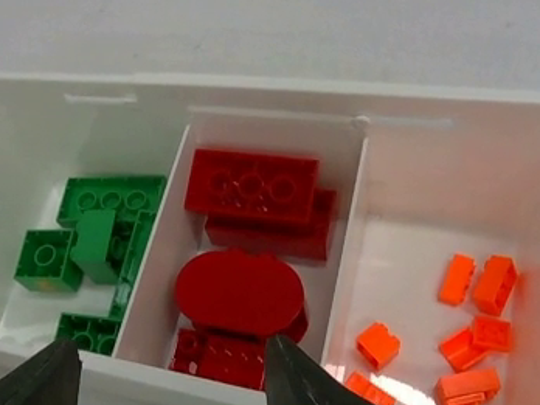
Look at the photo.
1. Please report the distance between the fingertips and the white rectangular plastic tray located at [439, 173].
About 191 mm straight-line.
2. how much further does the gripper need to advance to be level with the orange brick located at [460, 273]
The orange brick located at [460, 273] is 107 mm ahead.
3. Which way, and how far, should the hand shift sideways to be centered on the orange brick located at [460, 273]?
My estimate is 135 mm to the right.
